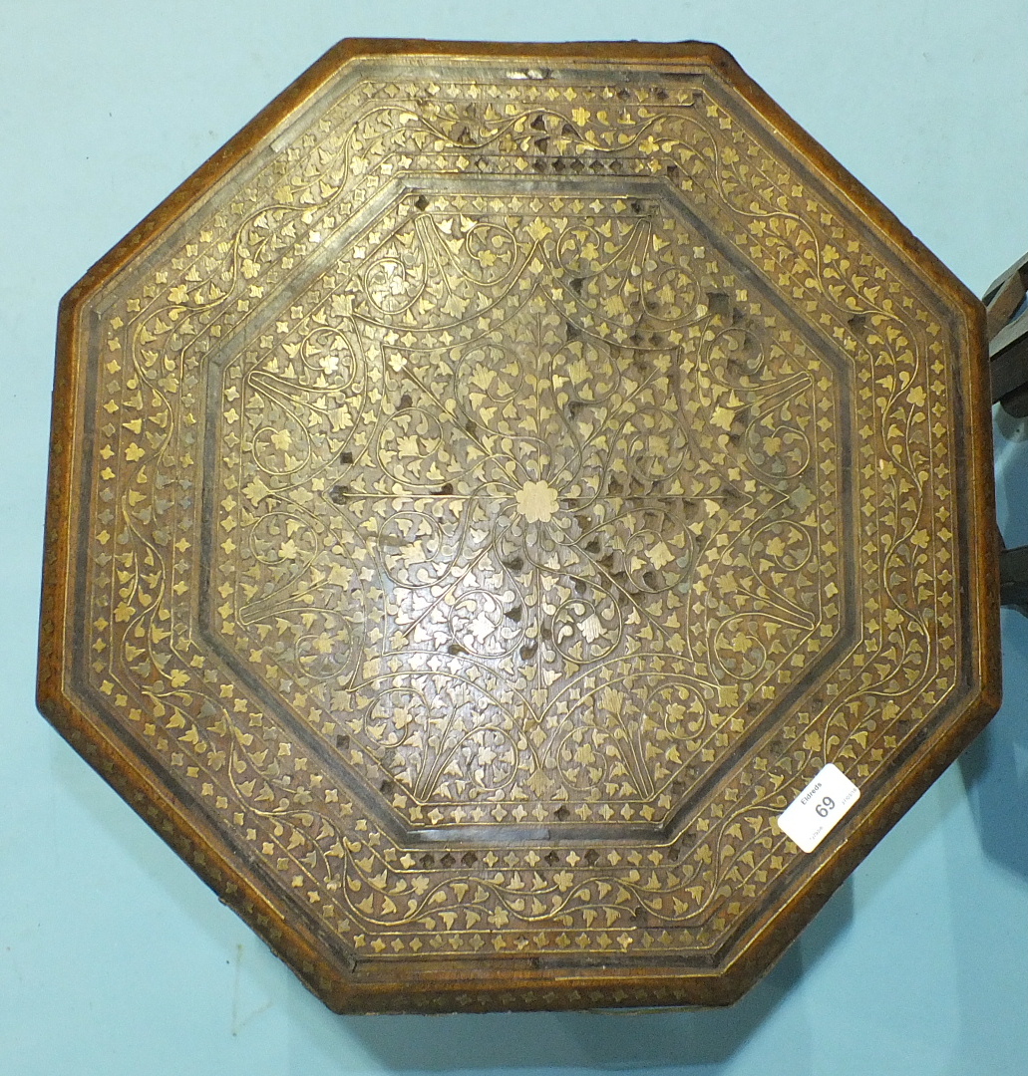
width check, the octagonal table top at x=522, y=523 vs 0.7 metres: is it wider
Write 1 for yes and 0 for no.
0
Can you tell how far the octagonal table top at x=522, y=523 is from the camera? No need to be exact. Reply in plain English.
Along the camera's viewing axis, the octagonal table top at x=522, y=523 is 67 centimetres out.
